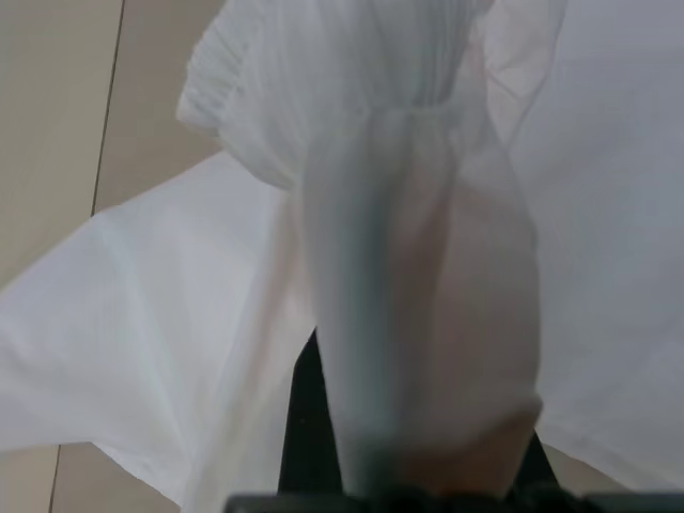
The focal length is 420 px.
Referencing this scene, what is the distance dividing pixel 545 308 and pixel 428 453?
13.3 centimetres

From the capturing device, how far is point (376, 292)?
0.391ft

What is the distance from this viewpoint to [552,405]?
169mm

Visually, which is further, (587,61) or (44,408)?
(44,408)

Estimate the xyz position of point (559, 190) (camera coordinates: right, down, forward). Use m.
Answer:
(0.095, -0.028, 0.184)

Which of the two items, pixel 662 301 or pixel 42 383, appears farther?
pixel 42 383

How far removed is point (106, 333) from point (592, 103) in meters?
0.279

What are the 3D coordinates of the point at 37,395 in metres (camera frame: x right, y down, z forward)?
(-0.182, 0.085, 0.251)

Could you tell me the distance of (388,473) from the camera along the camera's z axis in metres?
0.064

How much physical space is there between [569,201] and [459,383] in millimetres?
136

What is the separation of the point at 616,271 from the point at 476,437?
14.1 cm

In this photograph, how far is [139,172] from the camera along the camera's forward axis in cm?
26.7

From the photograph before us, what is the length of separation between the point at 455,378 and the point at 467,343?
29 millimetres

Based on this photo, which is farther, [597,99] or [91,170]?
[91,170]

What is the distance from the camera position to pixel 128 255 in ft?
0.829

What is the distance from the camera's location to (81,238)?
268 millimetres

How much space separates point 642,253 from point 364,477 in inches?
6.43

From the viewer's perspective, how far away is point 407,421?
7.2 centimetres

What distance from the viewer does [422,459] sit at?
0.215 feet

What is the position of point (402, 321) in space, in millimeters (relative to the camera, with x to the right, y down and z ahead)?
(15, 17, 108)

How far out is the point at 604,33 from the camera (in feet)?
0.628
